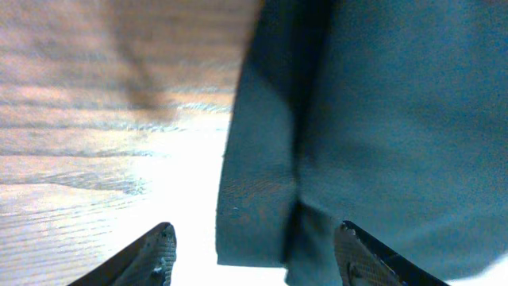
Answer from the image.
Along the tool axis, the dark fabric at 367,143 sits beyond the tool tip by 0.068 m.
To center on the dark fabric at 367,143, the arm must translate right.
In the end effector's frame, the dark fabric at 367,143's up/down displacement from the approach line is 0.004 m up.
